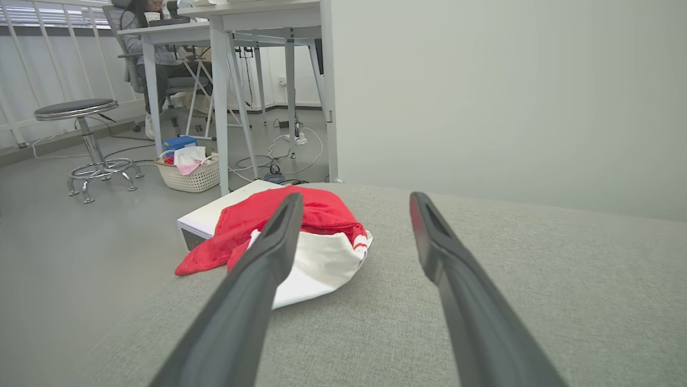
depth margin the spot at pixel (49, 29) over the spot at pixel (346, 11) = 4.2 feet
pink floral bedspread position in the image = not in the image
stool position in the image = (78, 108)
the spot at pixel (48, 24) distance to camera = 6.2 feet
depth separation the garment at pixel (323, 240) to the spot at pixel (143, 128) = 7.8 feet
